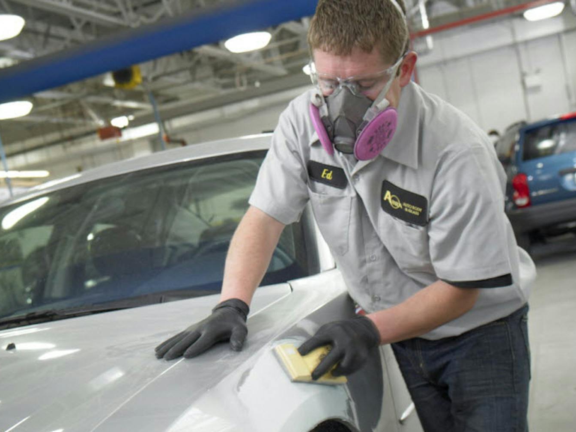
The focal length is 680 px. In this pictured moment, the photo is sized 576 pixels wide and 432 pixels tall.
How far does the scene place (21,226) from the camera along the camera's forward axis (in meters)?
2.25

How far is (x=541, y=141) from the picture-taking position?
6.19 m

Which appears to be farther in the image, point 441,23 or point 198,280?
point 441,23

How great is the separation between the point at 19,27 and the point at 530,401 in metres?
5.00

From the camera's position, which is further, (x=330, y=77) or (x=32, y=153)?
(x=32, y=153)

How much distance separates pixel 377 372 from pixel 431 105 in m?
0.66

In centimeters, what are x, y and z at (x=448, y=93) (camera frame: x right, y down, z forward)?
(378, -287, 1608)

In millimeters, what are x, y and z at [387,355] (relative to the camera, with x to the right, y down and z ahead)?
(264, 370, 1812)

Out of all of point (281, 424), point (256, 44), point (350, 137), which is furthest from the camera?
point (256, 44)

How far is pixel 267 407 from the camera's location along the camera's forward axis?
1.20 m

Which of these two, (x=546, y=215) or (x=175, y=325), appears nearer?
(x=175, y=325)

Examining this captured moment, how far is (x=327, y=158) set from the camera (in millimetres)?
1668

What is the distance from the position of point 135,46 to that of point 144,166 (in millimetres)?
5004

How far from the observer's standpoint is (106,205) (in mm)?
2268

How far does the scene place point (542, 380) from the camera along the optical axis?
3.57 meters

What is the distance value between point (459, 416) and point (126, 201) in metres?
1.24

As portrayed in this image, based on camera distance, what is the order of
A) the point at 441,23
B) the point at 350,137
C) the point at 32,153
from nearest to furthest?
1. the point at 350,137
2. the point at 441,23
3. the point at 32,153

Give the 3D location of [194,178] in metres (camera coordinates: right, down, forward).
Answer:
(-0.31, -0.12, 2.26)

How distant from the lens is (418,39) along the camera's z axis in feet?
45.4

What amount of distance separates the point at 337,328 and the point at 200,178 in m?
1.03

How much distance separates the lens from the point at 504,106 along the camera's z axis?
15.7 m

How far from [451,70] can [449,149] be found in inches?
603

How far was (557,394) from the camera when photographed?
334 cm
